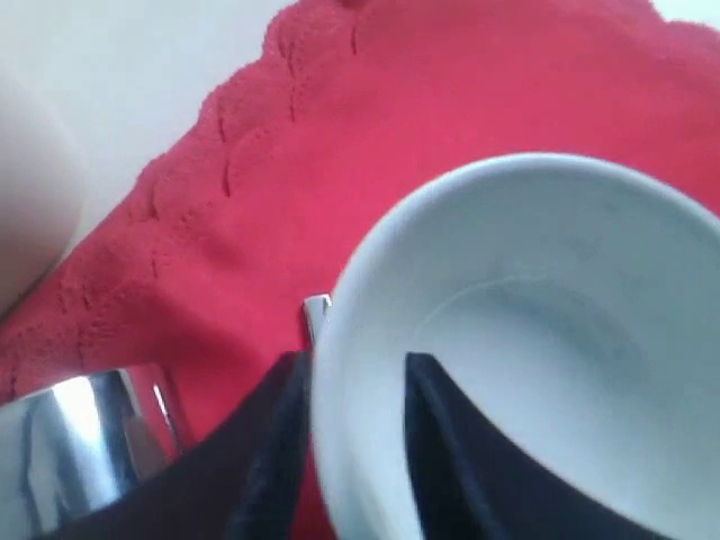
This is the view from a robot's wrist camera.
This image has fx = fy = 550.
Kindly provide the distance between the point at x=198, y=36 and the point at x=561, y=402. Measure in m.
approx 0.195 meters
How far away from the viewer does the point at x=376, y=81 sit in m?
0.215 meters.
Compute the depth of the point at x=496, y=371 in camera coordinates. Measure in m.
It's roughly 0.159 meters from the lens.
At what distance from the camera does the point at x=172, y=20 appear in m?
0.234 meters.
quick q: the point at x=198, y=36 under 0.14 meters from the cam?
no
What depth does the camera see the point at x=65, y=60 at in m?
The camera is 0.225 meters from the point at x=65, y=60.
